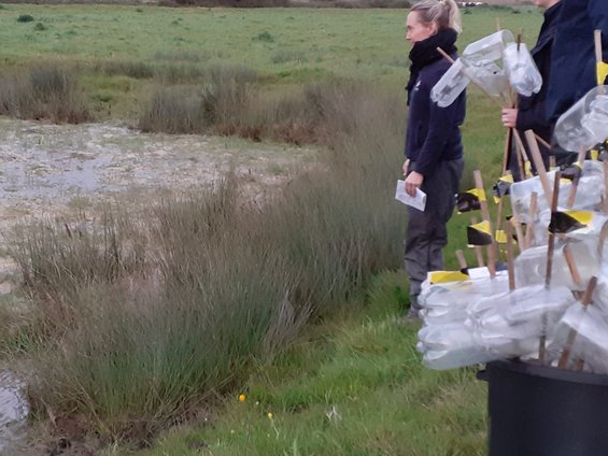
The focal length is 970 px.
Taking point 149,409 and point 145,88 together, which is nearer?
point 149,409

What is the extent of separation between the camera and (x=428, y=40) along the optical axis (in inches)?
206

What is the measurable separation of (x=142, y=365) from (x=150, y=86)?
1496 centimetres

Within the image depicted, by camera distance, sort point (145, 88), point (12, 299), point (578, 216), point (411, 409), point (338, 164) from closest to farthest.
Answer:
point (578, 216), point (411, 409), point (12, 299), point (338, 164), point (145, 88)

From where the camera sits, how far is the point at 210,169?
1340 cm

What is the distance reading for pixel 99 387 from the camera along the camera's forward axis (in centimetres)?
525

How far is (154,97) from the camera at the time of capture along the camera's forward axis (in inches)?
677

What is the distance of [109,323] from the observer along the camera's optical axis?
540 cm

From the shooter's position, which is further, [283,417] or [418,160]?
[418,160]

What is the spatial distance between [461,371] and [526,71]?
2.23 metres

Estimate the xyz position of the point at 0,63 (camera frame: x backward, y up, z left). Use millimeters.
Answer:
(-21479, 3678, 6802)

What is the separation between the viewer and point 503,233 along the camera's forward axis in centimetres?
264

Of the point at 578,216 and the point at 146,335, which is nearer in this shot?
the point at 578,216

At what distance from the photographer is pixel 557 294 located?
2360mm

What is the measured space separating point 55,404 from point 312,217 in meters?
2.62

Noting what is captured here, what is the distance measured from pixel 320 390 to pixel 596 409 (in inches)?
107

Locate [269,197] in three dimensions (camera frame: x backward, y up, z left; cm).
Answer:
(-882, 28, 32)

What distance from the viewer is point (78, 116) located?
17.7 m

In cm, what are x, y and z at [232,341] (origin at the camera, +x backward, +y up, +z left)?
(-568, -67, 42)

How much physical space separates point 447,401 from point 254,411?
3.32 ft

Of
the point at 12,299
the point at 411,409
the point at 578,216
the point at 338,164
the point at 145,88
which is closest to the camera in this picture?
the point at 578,216

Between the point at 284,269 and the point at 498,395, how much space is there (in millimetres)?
4064

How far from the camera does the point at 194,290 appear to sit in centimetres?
574
